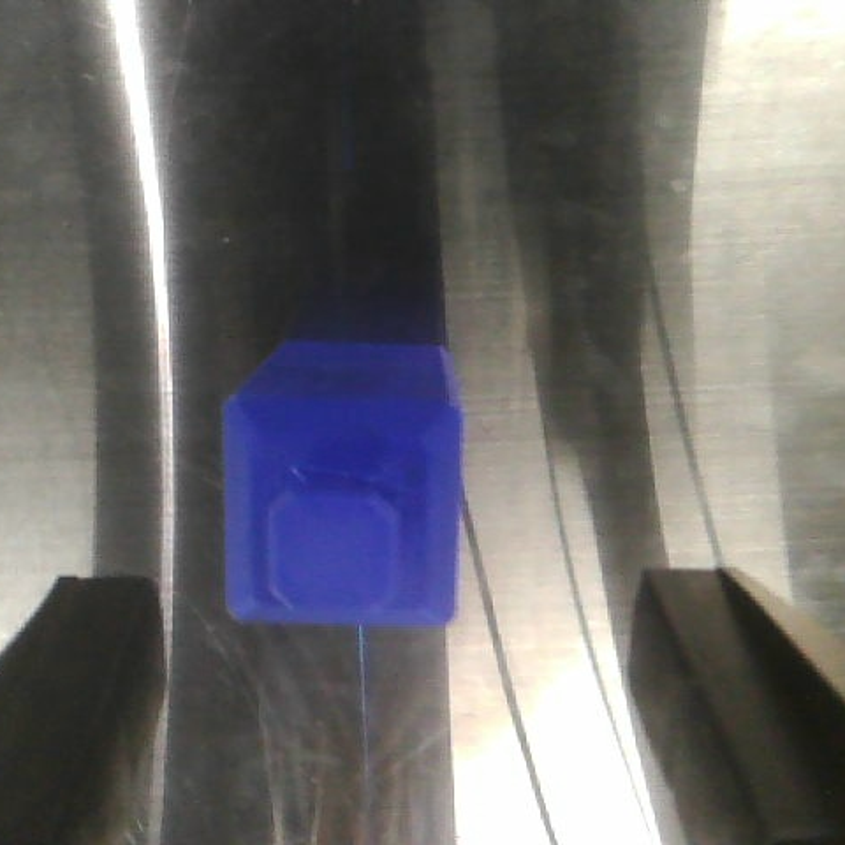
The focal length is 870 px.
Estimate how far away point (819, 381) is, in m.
0.23
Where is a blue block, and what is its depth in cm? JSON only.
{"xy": [340, 430], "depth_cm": 16.1}
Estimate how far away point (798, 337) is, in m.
0.23
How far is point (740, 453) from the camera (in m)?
0.23
